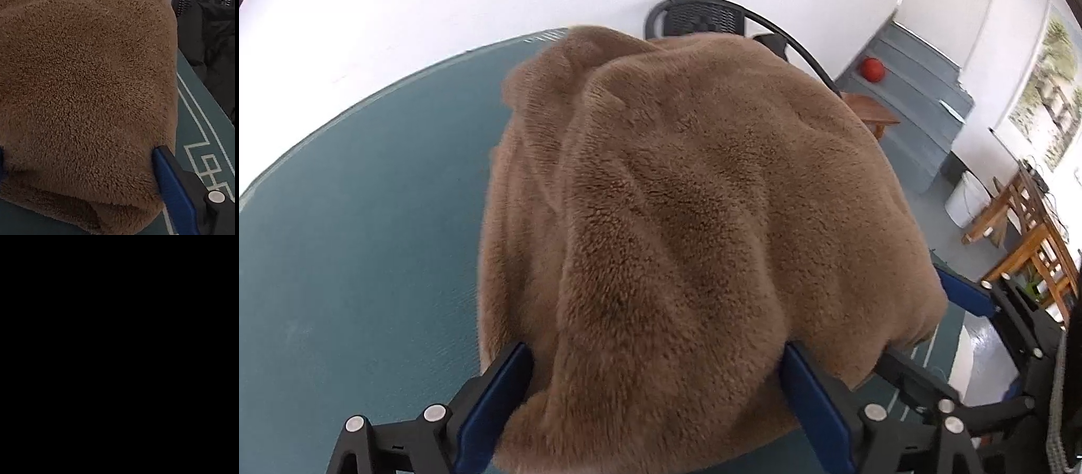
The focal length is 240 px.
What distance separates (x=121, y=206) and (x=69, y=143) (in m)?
0.038

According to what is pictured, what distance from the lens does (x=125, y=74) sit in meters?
0.114

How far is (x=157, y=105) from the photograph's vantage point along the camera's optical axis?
0.374 ft

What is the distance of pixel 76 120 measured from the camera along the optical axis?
0.101 meters

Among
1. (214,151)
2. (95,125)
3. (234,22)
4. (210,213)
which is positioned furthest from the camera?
(234,22)

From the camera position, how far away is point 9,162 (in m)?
0.100

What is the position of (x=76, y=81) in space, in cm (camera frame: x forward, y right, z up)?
(10.7, -1.9, 1.7)

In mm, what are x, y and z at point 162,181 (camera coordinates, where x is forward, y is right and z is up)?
(99, 20, -28)

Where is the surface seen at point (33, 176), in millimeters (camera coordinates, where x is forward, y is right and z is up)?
(103, -38, -28)

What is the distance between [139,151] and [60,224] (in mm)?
61

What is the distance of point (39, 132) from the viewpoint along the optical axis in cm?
9.8

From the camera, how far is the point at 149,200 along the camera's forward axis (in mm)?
102

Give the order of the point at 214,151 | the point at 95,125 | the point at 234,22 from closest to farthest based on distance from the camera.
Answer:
the point at 95,125 < the point at 214,151 < the point at 234,22

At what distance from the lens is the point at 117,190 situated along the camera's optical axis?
9.8 cm

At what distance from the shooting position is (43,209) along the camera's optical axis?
0.369ft

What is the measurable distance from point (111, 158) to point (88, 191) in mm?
18

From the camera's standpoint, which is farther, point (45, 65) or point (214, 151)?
point (214, 151)

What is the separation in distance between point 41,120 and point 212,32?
0.723m

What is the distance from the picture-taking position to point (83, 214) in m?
0.113

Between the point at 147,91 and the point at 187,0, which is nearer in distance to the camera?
the point at 147,91

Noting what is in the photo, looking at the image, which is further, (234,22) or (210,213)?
(234,22)

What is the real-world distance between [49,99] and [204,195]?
3.02 inches

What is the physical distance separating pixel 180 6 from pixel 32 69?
2.530ft
